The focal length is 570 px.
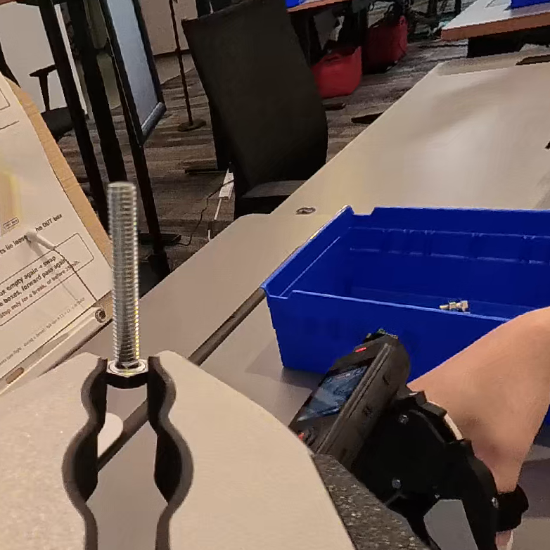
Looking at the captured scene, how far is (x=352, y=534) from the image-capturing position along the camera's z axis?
8.0 centimetres

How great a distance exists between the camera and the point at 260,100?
5.537 feet

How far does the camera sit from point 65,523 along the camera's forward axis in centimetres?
7.0

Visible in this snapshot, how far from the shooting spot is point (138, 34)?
115.3 centimetres

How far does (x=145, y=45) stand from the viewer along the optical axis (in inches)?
47.60

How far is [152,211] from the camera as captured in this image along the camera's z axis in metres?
1.233

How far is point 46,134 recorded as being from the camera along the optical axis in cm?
51.3
